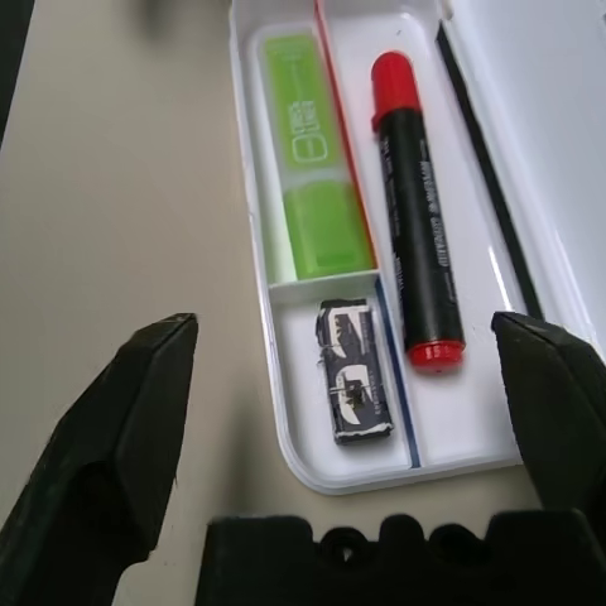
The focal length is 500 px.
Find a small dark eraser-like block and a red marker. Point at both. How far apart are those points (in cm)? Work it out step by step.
Small dark eraser-like block: pixel (345, 331), depth ≈ 15.0 cm
Red marker: pixel (432, 322), depth ≈ 14.9 cm
Difference in the image plane ≈ 2.6 cm
Depth difference = 15.0 - 14.9 = 0.1 cm
Total distance = sqrt(difference in the image plane^2 + depth difference^2) = sqrt(2.6^2 + 0.1^2) = 2.6 cm
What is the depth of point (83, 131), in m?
0.193
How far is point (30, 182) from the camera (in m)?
0.184
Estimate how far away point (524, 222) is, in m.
0.167
